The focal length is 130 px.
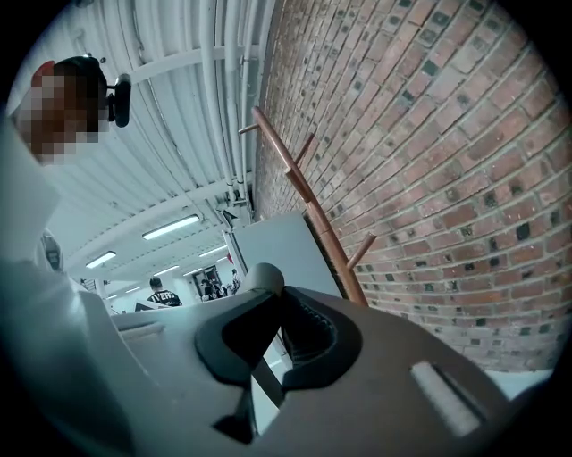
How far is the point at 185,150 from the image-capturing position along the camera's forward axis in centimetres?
139.1

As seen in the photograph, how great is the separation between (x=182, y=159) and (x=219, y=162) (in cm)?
55.5

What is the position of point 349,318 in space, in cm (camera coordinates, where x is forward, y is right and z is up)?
(6.2, 3.6, -5.3)

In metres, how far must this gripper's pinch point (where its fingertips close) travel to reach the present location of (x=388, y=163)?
0.501

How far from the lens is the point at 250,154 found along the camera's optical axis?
1.663m

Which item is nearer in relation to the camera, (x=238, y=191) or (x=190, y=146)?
(x=190, y=146)

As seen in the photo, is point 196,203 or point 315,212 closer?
point 315,212

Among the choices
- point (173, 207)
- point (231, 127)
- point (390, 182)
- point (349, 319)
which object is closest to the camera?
point (349, 319)

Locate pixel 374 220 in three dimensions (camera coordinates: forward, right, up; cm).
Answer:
(50.1, 36.6, 1.7)

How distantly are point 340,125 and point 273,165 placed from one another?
85.6 cm

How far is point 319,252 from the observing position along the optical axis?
880 millimetres

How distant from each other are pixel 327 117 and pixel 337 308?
0.691 metres

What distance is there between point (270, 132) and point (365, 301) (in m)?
0.488

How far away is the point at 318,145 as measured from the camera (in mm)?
621

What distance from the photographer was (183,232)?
3356 millimetres

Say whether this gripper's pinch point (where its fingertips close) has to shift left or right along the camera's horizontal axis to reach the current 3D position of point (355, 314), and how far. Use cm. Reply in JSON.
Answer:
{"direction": "right", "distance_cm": 4.7}

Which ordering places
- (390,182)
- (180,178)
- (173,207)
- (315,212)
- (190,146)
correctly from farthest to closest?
(173,207)
(180,178)
(190,146)
(390,182)
(315,212)

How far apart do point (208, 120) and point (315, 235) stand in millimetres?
1714

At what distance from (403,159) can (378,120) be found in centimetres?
15.1

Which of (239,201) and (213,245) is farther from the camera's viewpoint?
(213,245)

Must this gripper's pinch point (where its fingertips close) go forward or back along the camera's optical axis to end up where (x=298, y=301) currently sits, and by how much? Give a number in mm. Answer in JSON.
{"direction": "back", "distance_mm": 21}

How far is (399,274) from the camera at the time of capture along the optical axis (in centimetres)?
44.5

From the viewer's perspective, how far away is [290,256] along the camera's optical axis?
2.691 feet

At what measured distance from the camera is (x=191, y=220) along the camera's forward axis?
2.233 metres

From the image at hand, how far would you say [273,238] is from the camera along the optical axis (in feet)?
2.731

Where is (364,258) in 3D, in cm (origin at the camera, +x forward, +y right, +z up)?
(62.0, 40.0, -17.7)

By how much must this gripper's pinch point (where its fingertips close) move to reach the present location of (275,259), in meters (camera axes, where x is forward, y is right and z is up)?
(0.687, -0.056, -0.161)
